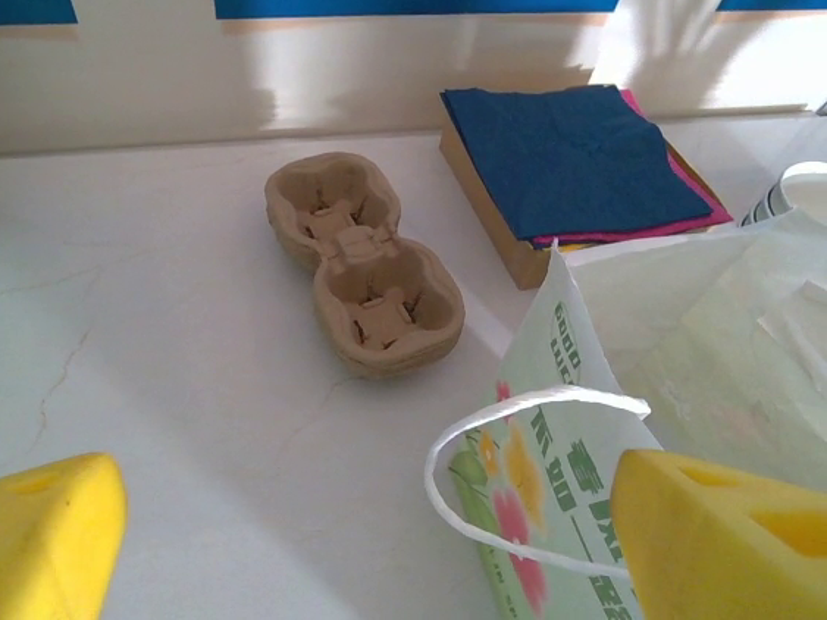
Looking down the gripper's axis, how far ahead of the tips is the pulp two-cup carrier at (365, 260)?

~0.349 meters

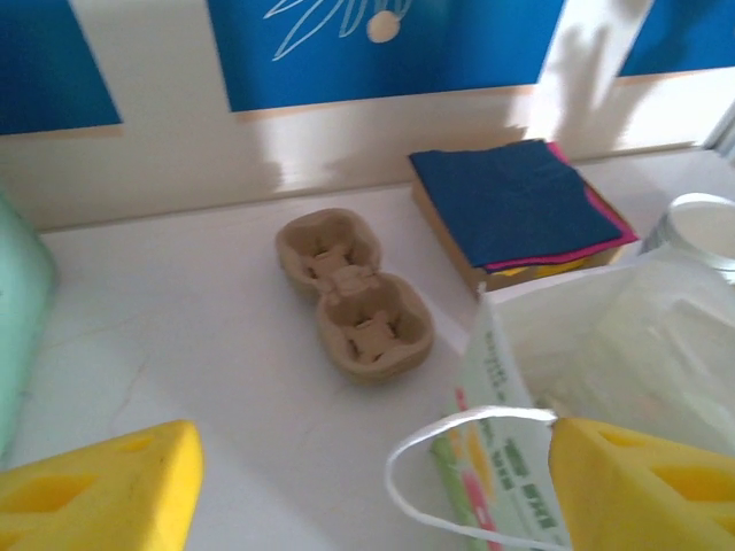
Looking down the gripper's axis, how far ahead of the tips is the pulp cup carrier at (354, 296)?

~0.341 meters

